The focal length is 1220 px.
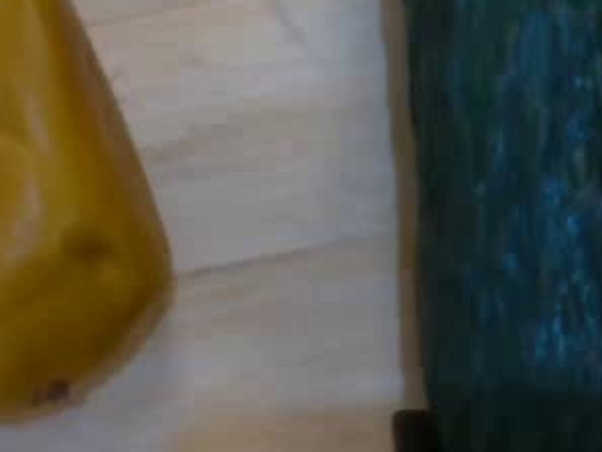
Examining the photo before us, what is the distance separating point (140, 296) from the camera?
194mm

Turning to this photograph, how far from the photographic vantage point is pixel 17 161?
0.180 m

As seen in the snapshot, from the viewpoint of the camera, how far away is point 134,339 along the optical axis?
0.202m

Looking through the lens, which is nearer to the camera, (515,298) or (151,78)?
(515,298)

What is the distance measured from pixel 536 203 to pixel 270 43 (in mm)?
79

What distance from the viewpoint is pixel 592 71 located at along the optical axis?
0.170m

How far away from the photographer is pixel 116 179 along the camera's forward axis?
0.189m

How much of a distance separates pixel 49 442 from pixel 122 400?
0.052 ft

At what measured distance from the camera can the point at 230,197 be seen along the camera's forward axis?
22.9 cm

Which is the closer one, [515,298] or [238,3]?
[515,298]

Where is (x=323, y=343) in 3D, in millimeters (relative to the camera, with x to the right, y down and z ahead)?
(4, 22, 226)

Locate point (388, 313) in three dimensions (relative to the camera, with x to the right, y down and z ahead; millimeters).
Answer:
(16, 16, 226)

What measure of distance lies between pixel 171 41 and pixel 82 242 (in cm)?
6.2

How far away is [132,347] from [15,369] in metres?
0.023

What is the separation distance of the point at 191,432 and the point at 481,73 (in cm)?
9.3

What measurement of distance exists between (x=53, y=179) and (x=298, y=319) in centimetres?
6.3

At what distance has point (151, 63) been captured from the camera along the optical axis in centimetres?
23.2

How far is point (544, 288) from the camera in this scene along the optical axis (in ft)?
0.555

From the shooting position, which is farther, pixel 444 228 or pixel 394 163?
pixel 394 163

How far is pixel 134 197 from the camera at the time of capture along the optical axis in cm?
19.5

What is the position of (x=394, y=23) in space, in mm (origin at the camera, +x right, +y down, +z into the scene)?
(17, -38, 229)
